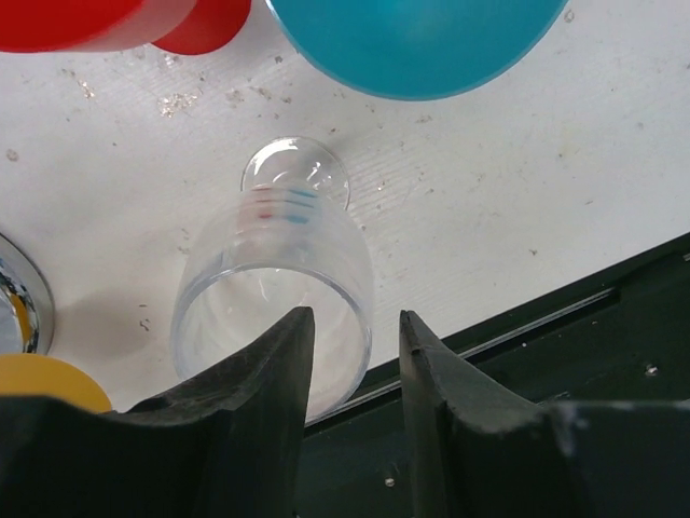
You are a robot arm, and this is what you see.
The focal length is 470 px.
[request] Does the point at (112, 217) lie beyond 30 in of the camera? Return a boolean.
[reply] False
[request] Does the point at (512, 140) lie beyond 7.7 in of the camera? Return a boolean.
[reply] True
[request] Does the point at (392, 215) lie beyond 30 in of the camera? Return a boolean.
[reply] False
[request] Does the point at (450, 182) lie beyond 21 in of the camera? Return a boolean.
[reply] False
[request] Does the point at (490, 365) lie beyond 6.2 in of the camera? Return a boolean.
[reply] True
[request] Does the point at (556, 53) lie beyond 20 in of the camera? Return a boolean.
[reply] False
